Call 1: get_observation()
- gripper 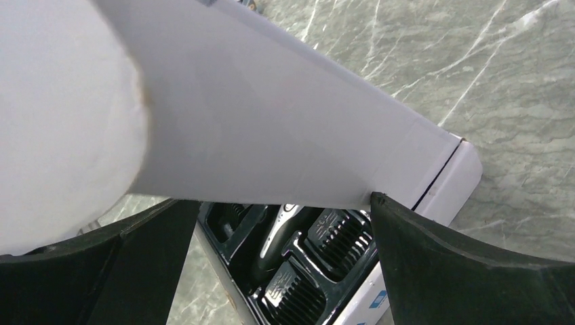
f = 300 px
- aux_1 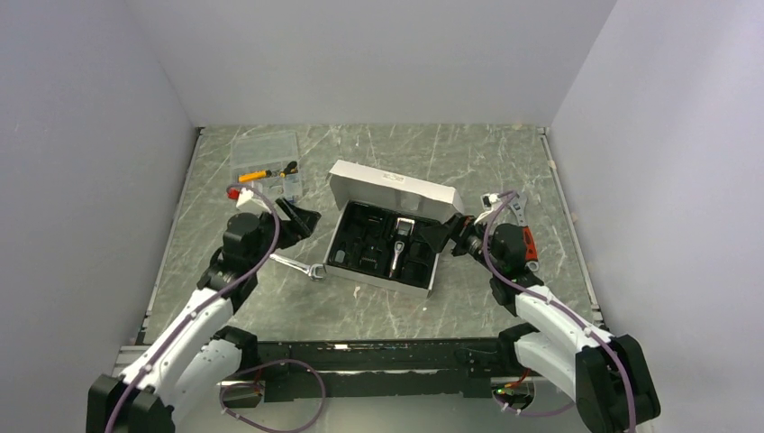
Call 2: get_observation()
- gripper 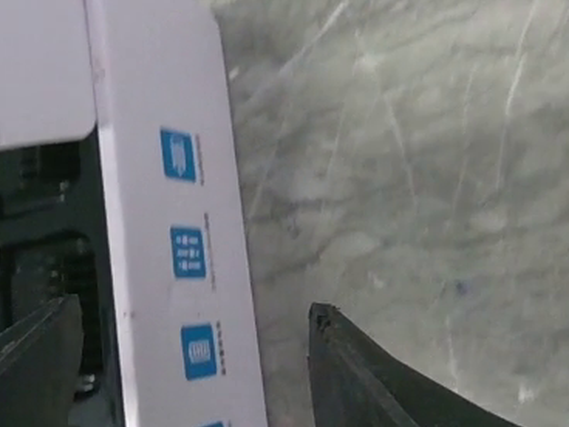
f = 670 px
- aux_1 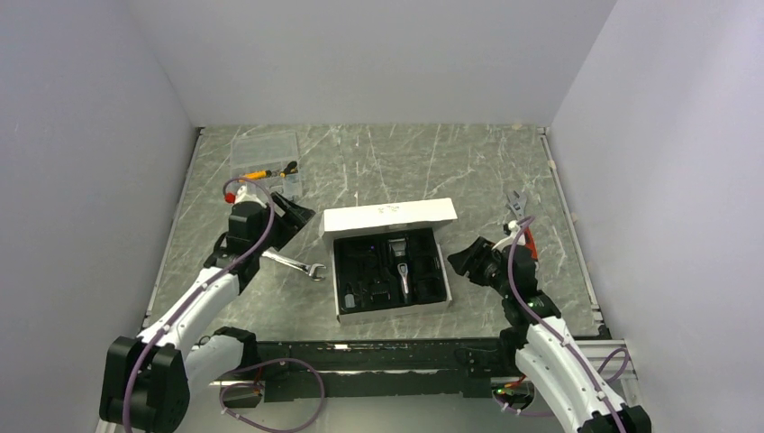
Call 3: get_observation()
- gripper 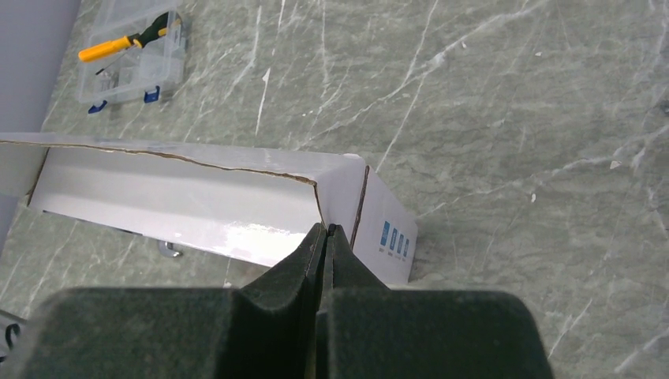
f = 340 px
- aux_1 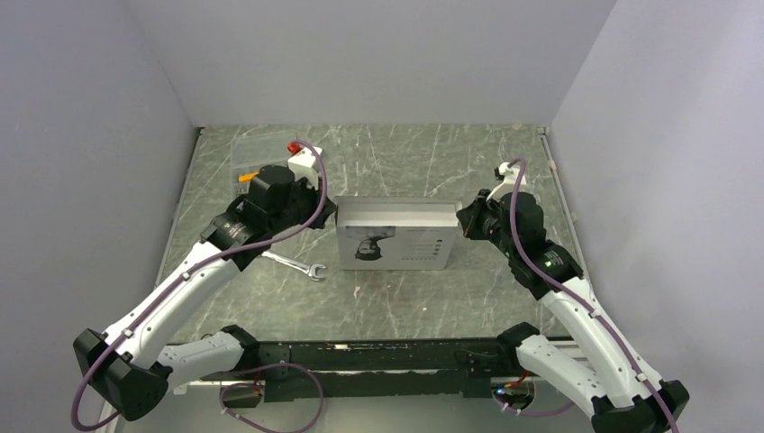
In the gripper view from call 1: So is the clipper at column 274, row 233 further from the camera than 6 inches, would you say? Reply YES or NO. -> YES
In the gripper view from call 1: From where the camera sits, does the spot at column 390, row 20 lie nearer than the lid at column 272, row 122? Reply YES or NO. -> NO
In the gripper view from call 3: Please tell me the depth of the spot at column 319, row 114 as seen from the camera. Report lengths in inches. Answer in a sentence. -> The estimated depth of the spot at column 319, row 114 from the camera is 17.2 inches.
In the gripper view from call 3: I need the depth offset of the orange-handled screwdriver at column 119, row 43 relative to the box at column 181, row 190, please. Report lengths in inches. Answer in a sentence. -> Compared with the box at column 181, row 190, the orange-handled screwdriver at column 119, row 43 is farther from the lens by 13.4 inches.
